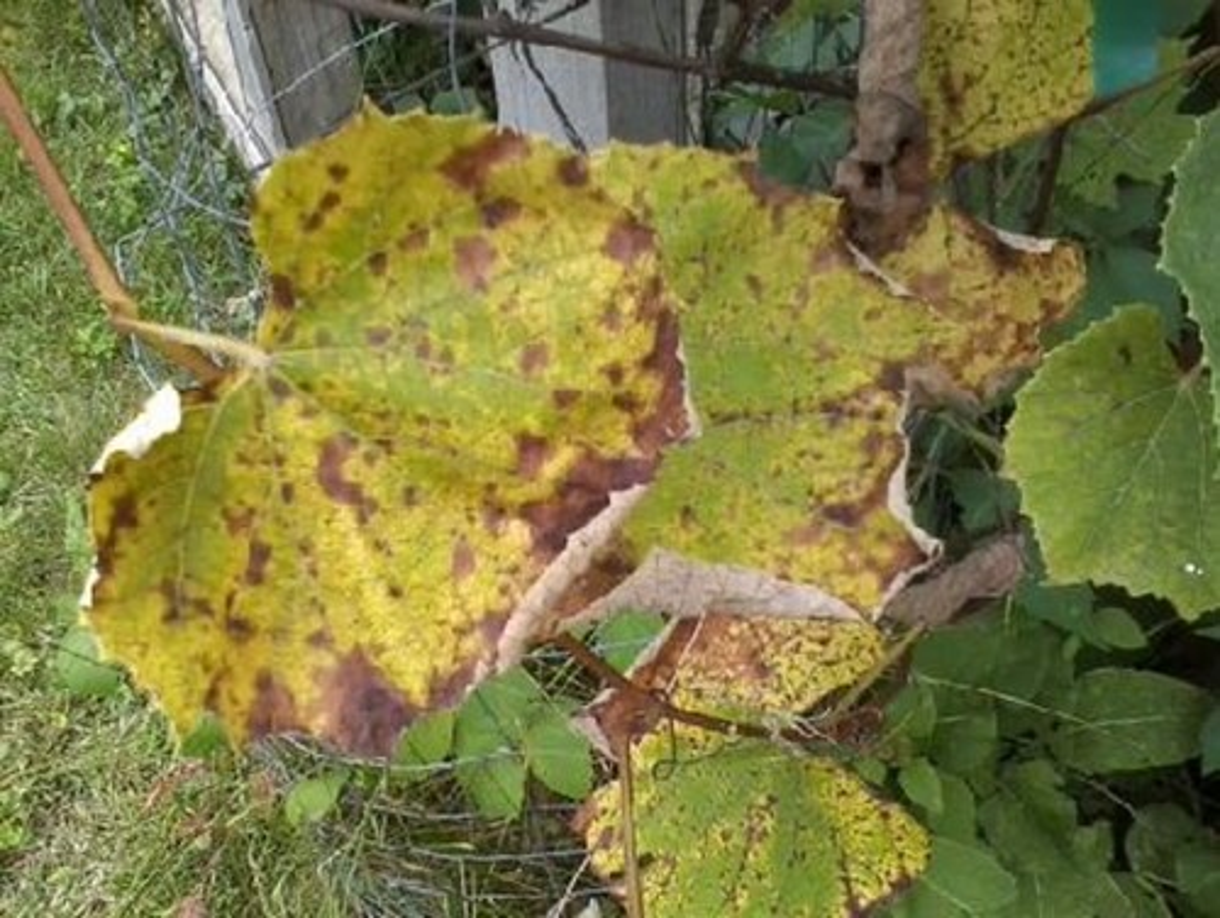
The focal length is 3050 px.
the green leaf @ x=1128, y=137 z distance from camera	82.9 cm
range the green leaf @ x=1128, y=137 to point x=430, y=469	36.7 cm
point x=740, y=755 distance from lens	82.1 cm
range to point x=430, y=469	51.7 cm
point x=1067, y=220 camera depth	90.8 cm
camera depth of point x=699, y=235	56.9 cm
